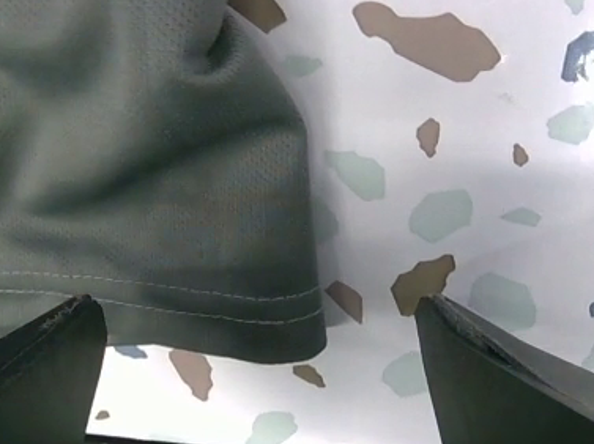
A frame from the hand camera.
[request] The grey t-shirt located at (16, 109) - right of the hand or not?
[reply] No.
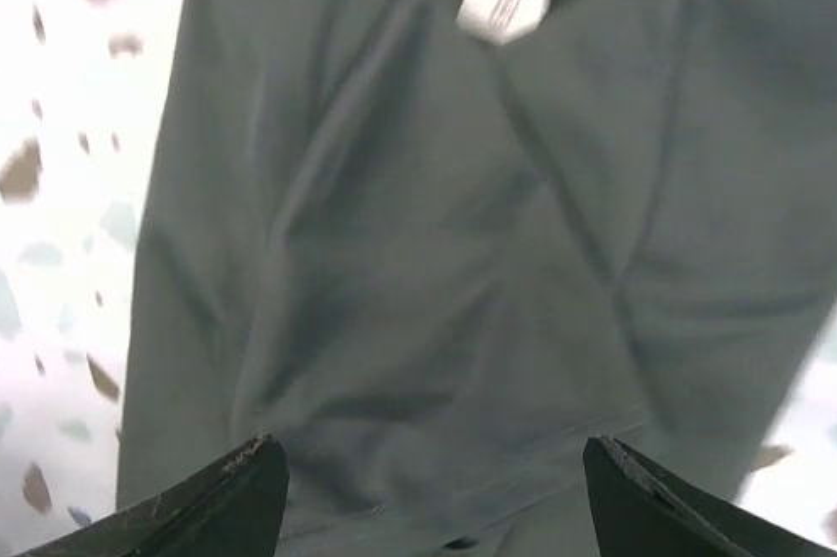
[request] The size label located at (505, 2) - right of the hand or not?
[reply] Yes.
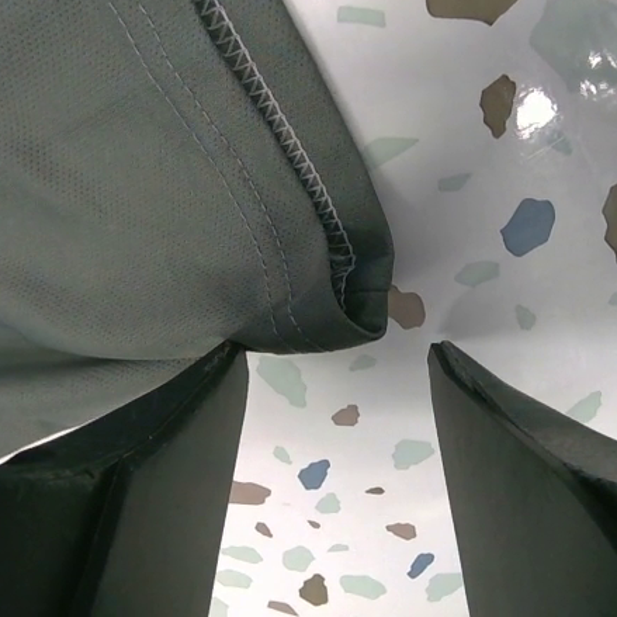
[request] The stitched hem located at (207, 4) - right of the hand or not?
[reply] No.
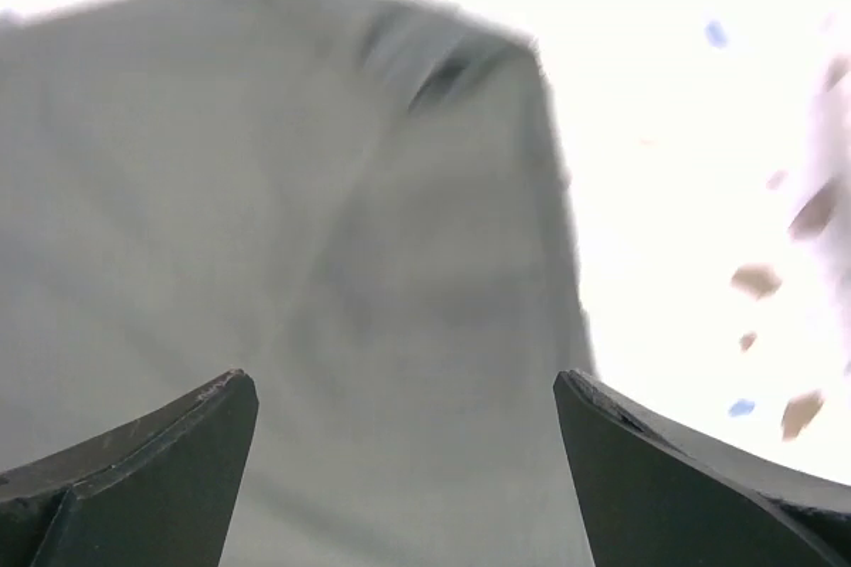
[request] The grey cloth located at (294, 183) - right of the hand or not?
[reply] No.
